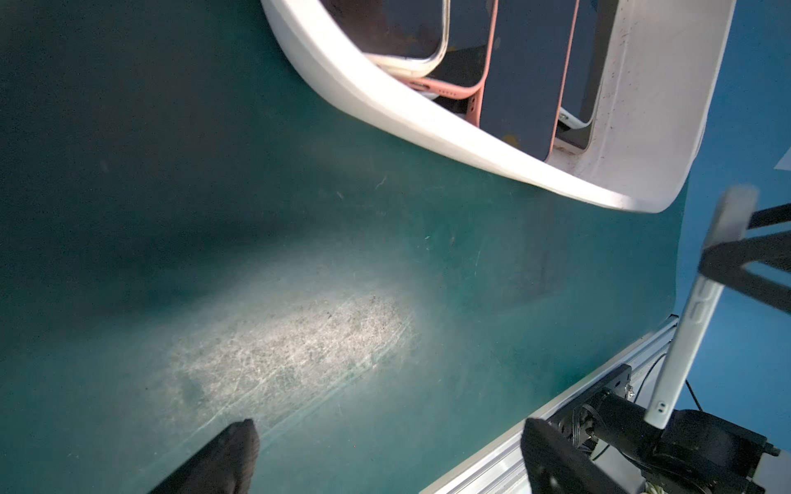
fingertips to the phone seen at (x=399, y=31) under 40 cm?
yes

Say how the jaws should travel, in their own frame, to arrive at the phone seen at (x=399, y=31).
0.4 cm to the right, then 11.9 cm up, then 8.8 cm forward

